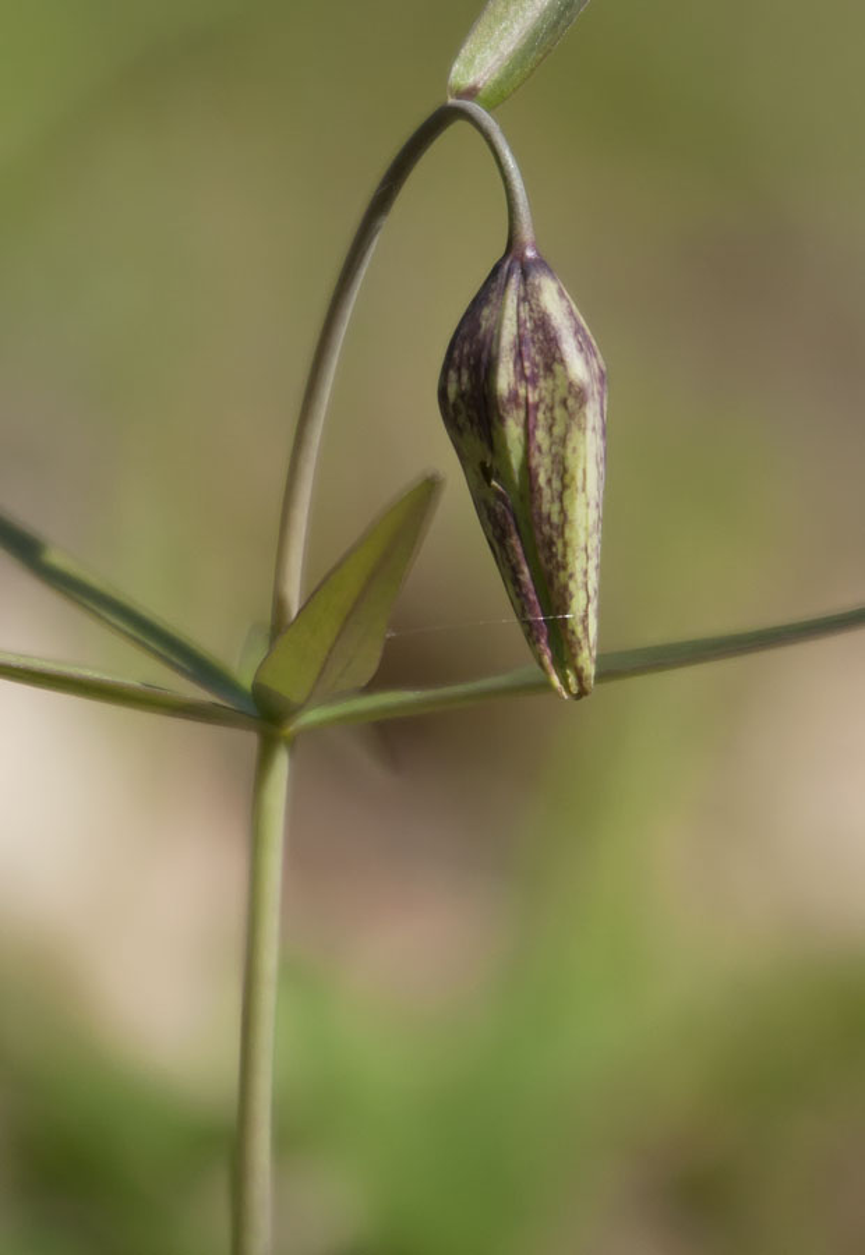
**Estimate the distance from the camera to the broad green leaf located at <345, 612>. Use mm. Tell me briefly.**
About 90 mm.

